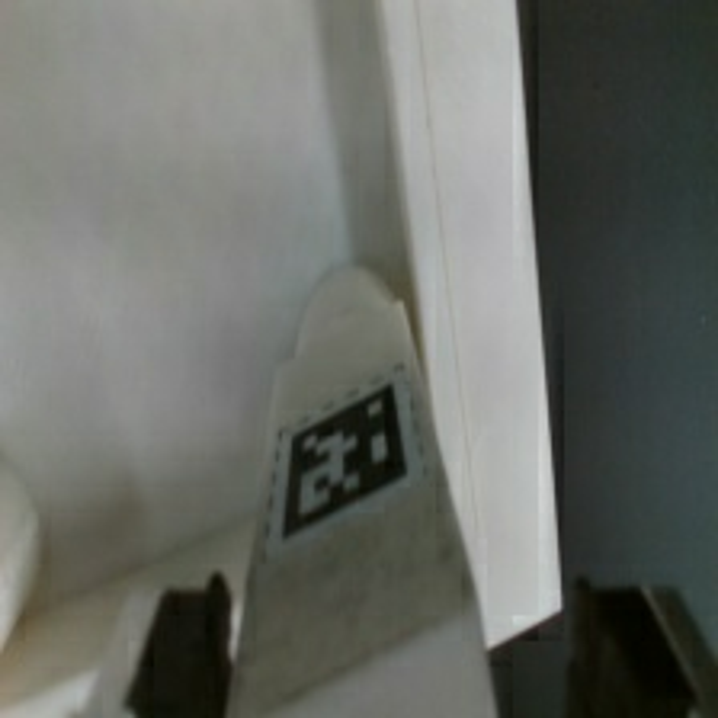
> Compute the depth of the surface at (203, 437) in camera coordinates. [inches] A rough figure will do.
Approximately 6in.
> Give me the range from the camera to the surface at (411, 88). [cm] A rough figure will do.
It's about 11cm away.
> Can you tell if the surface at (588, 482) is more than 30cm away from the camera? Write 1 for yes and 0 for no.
0
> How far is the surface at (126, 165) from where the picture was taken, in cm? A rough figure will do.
14cm or so.
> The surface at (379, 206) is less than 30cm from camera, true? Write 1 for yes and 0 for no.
1
